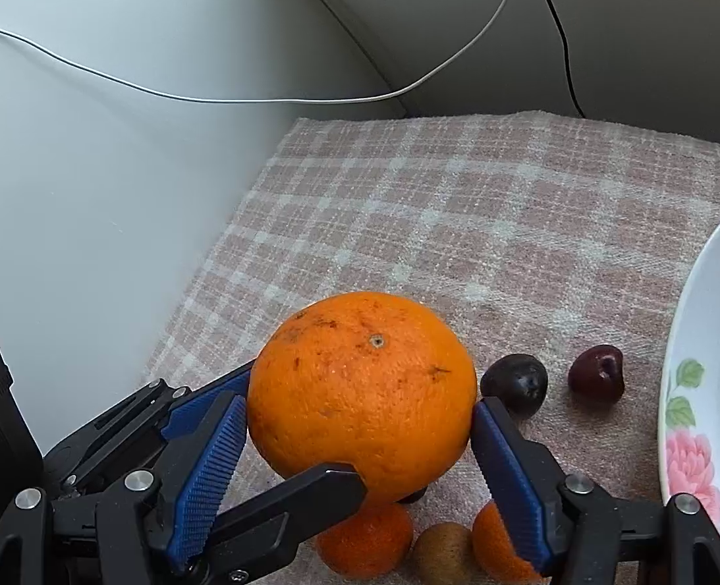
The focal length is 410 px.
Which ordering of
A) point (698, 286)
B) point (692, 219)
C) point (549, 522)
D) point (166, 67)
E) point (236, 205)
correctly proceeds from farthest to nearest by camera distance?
point (236, 205), point (166, 67), point (692, 219), point (698, 286), point (549, 522)

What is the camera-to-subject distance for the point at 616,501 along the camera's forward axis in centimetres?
6.6

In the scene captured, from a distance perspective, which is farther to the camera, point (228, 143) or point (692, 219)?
point (228, 143)

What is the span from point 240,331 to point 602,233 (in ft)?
0.790

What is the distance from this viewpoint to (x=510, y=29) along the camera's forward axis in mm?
275

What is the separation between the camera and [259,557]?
0.250ft

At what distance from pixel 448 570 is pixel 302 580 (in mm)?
90

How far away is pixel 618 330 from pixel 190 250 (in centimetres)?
34.5

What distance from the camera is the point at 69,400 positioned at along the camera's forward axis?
11.53 inches

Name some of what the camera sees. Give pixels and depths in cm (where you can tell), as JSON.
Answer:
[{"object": "large speckled orange", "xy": [361, 390], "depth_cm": 10.3}, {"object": "white floral plate", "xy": [699, 473]}, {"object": "small mandarins", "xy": [364, 539], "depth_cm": 13.2}, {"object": "brown fruit", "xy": [441, 553], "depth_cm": 12.3}, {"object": "pink checked cloth", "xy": [483, 224], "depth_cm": 20.7}]

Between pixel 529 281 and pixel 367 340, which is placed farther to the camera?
pixel 529 281

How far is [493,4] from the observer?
0.264m

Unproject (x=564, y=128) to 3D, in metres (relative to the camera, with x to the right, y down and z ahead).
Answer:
(0.121, -0.097, 0.204)

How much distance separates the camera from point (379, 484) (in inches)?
3.96

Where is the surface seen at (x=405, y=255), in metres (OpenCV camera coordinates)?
(0.026, -0.021, 0.230)

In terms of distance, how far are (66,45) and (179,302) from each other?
0.261 meters

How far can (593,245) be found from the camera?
168 mm

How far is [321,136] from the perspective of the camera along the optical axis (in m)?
0.340
